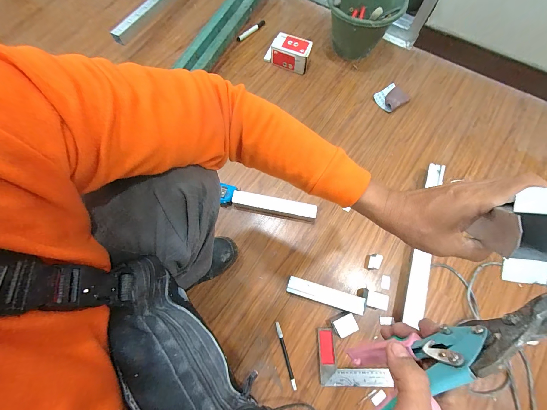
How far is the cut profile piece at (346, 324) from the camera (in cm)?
58.5
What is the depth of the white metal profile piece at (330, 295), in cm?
60.6
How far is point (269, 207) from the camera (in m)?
0.669
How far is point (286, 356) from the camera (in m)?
0.576
